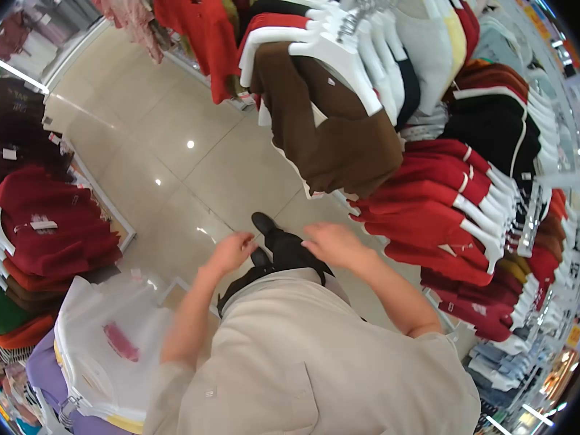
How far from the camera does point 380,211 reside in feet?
2.052

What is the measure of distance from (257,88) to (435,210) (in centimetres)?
55.6

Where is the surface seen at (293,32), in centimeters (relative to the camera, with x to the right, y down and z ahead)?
(1.2, -35.6, 32.2)

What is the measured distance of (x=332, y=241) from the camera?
16.54 inches

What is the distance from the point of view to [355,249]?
0.401 meters

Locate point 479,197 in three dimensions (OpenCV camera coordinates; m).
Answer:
(0.442, -0.046, 0.378)

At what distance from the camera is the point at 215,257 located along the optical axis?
0.469 meters

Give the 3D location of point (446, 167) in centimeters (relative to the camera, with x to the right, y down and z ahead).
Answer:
(33.2, -10.4, 38.0)

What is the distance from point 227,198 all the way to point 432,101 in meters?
1.283

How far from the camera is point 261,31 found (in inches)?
13.83

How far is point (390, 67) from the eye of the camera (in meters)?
0.366

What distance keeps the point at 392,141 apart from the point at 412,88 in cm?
21.7

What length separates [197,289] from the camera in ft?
1.244

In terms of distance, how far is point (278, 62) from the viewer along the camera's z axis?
0.399 meters

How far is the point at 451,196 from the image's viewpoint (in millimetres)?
395
